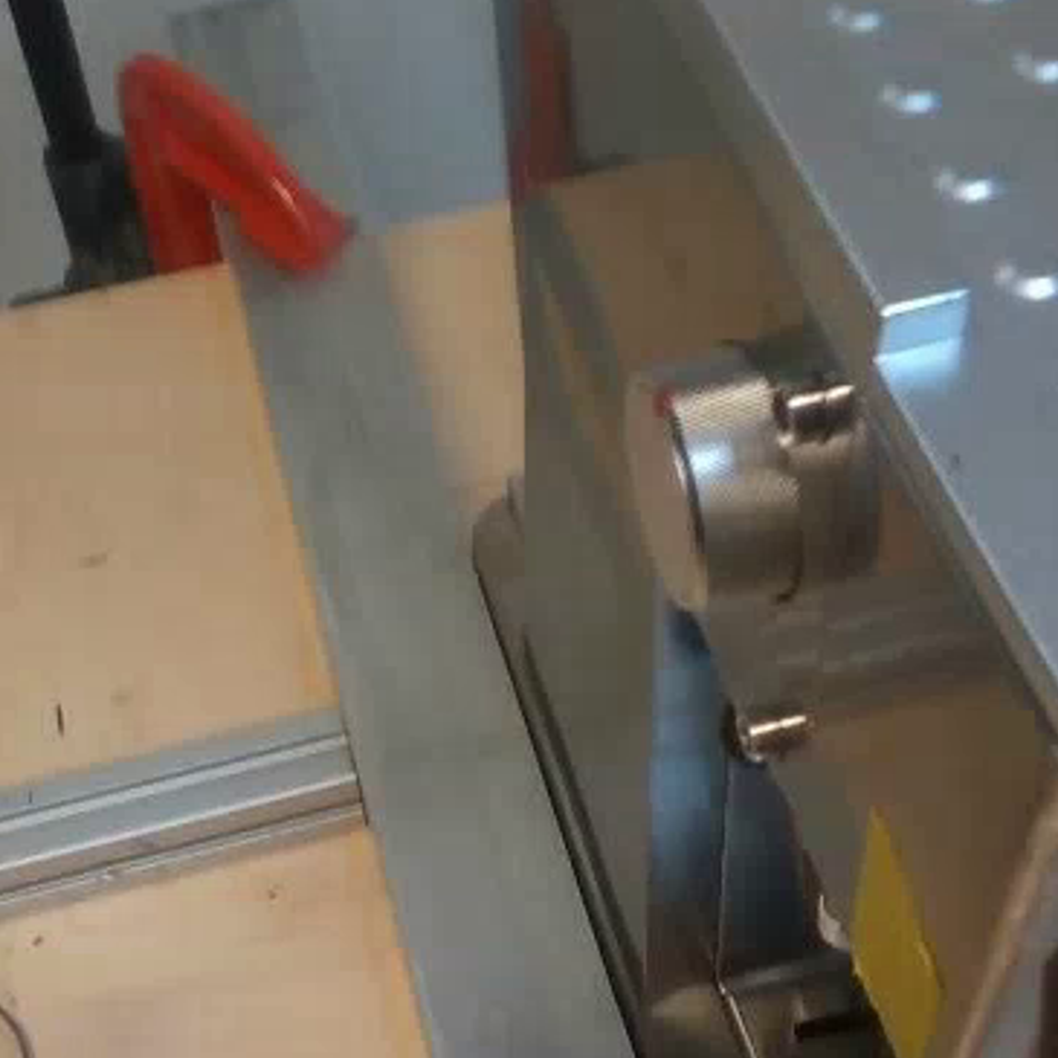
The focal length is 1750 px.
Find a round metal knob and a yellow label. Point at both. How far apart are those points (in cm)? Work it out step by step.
Round metal knob: pixel (708, 462), depth ≈ 23.6 cm
Yellow label: pixel (897, 969), depth ≈ 24.4 cm
Gap in the image plane ≈ 7.4 cm
Depth gap = 24.4 - 23.6 = 0.8 cm
Distance = √(gap in the image plane² + depth gap²) = √(7.4² + 0.8²) = 7.4 cm
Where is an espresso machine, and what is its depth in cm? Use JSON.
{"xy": [876, 584], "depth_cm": 21.9}
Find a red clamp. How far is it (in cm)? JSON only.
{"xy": [195, 149], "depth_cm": 67.1}
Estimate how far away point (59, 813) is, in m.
0.548
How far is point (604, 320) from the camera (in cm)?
33.3
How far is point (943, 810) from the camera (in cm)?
21.3
